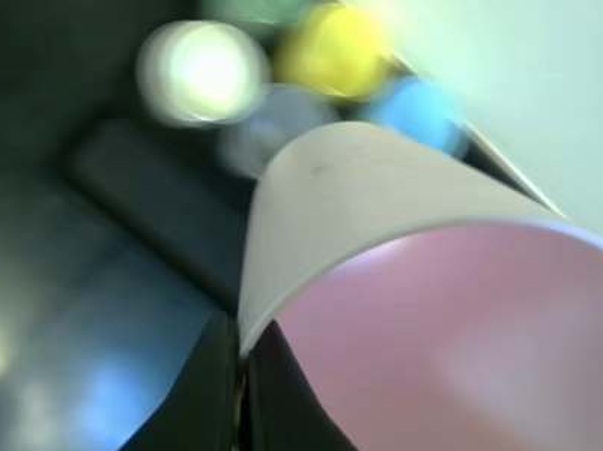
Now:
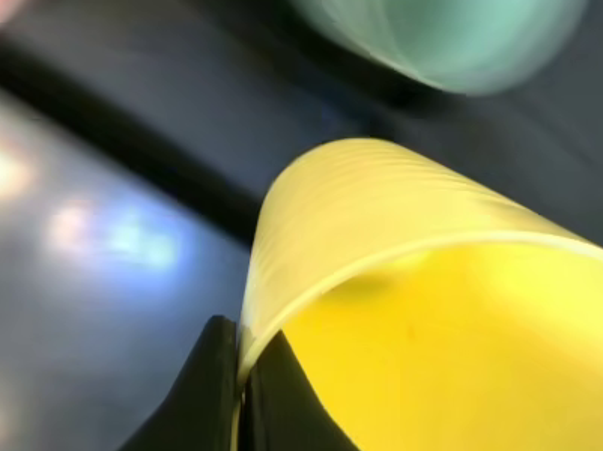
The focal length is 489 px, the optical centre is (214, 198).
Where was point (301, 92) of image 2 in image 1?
hidden
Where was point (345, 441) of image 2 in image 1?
on the gripper
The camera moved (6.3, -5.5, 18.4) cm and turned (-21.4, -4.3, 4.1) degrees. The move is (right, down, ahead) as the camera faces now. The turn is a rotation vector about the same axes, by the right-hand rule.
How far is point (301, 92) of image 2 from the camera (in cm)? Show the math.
Match in image 1: hidden, so can't triangulate
Depth by eye ≈ 24.8 cm
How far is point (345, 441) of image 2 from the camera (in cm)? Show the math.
Match in image 1: it moves with the camera, so can't triangulate
Depth by eye ≈ 6.2 cm
